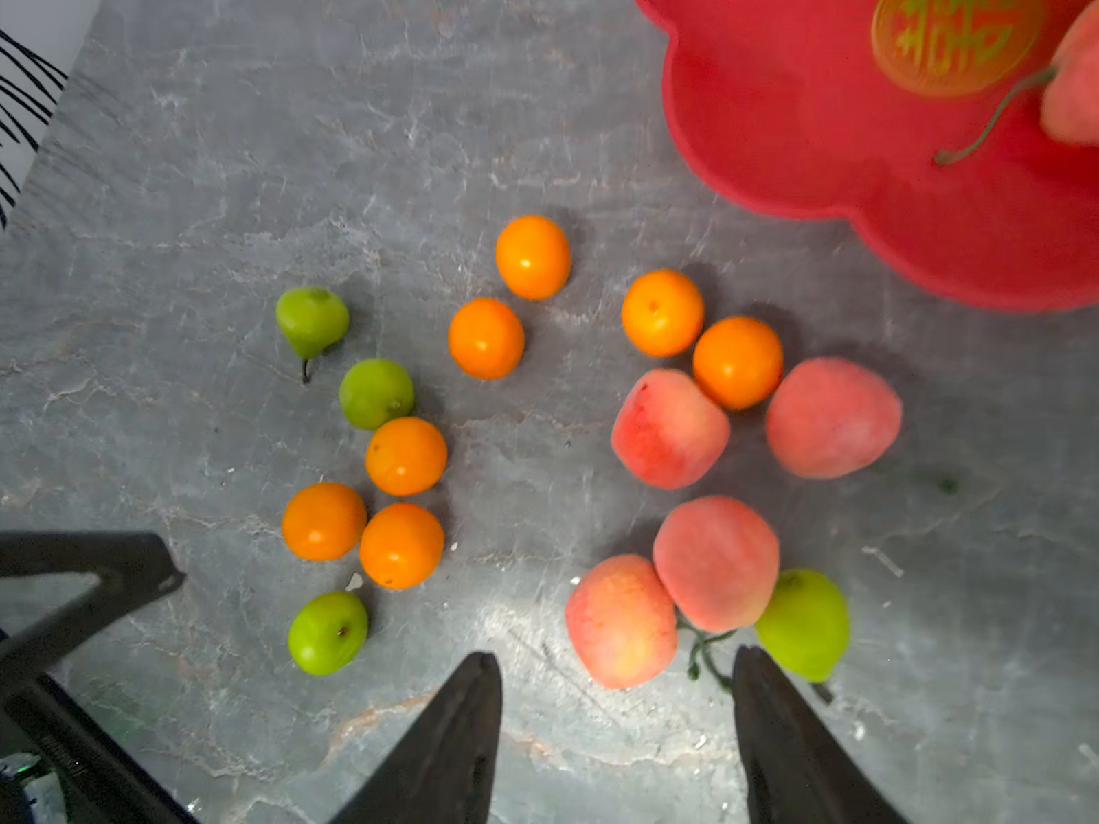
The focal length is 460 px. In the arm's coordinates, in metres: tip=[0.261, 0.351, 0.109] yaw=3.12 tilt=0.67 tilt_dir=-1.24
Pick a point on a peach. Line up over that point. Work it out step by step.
Peach: at (617, 610)
Going straight down, the gripper lands at: (669, 599)
Error right in the picture ≈ -0.017 m
Error up in the picture ≈ -0.003 m
Picture right, in the arm's axes = (cos(yaw), sin(yaw)) = (cos(3.12), sin(3.12)) = (-1.000, 0.022)
Picture up, in the arm's axes = (-sin(yaw), cos(yaw)) = (-0.022, -1.000)
Move = error right × picture right + error up × picture up = -0.017 × (-1.000, 0.022) + (-0.003) × (-0.022, -1.000) = (0.017, 0.003) m
Target = tip + move = (0.261, 0.351) + (0.017, 0.003) = (0.278, 0.354) m
Distance to move = √(0.017² + 0.003²) = 0.017 m
Lined up before moving (within 0.02 m)? 0.017 < 0.02, so yes
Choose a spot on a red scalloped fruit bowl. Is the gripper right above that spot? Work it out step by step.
Red scalloped fruit bowl: at (810, 115)
Going straight down, the gripper lands at: (669, 599)
Error right in the picture ≈ 0.058 m
Error up in the picture ≈ 0.181 m
Picture right, in the arm's axes = (cos(yaw), sin(yaw)) = (cos(3.12), sin(3.12)) = (-1.000, 0.022)
Picture up, in the arm's axes = (-sin(yaw), cos(yaw)) = (-0.022, -1.000)
Move = error right × picture right + error up × picture up = 0.058 × (-1.000, 0.022) + 0.181 × (-0.022, -1.000) = (-0.062, -0.180) m
Target = tip + move = (0.261, 0.351) + (-0.062, -0.180) = (0.199, 0.171) m
Distance to move = √((-0.062)² + (-0.180)²) = 0.190 m
Lined up (within 0.02 m)? 0.190 ≥ 0.02, so no
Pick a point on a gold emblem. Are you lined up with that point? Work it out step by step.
Gold emblem: at (947, 47)
Going straight down, the gripper lands at: (669, 599)
Error right in the picture ≈ 0.111 m
Error up in the picture ≈ 0.199 m
Picture right, in the arm's axes = (cos(yaw), sin(yaw)) = (cos(3.12), sin(3.12)) = (-1.000, 0.022)
Picture up, in the arm's axes = (-sin(yaw), cos(yaw)) = (-0.022, -1.000)
Move = error right × picture right + error up × picture up = 0.111 × (-1.000, 0.022) + 0.199 × (-0.022, -1.000) = (-0.115, -0.197) m
Target = tip + move = (0.261, 0.351) + (-0.115, -0.197) = (0.146, 0.154) m
Distance to move = √((-0.115)² + (-0.197)²) = 0.228 m
Lined up (within 0.02 m)? 0.228 ≥ 0.02, so no
